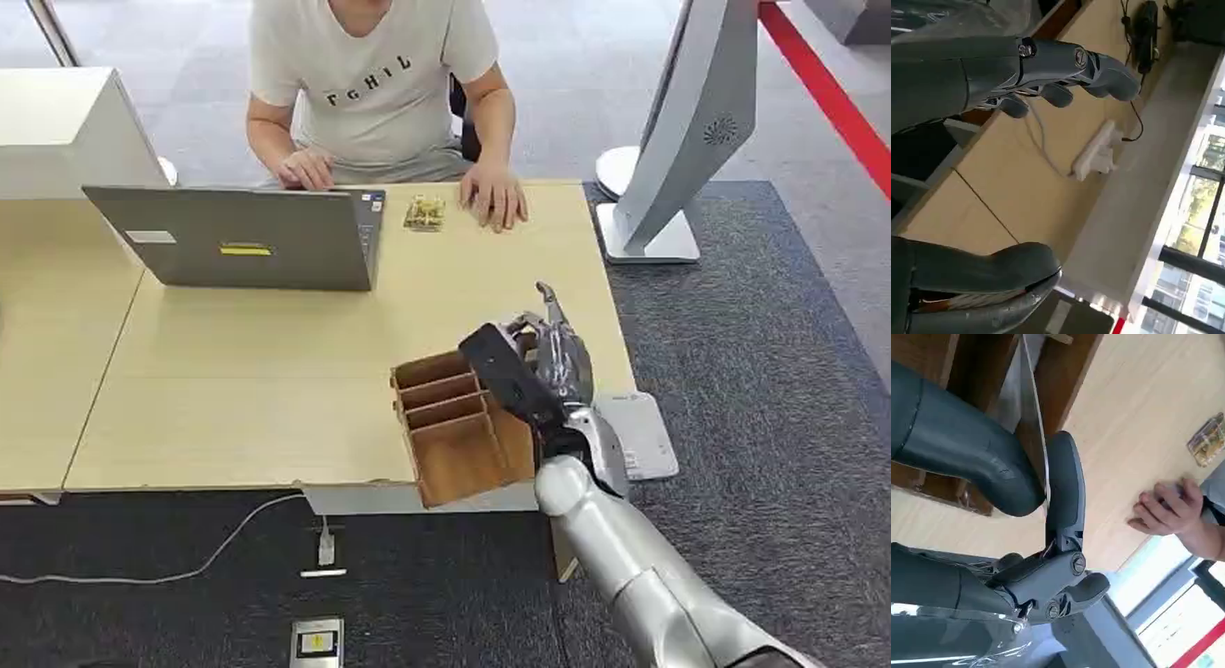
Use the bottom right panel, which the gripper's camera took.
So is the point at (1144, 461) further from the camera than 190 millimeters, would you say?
yes

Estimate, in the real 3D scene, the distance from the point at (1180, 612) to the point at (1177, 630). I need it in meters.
0.209 meters

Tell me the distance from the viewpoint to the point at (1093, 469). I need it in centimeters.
41.0 centimeters

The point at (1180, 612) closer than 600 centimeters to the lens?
yes

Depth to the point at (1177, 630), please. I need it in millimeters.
3519 millimeters

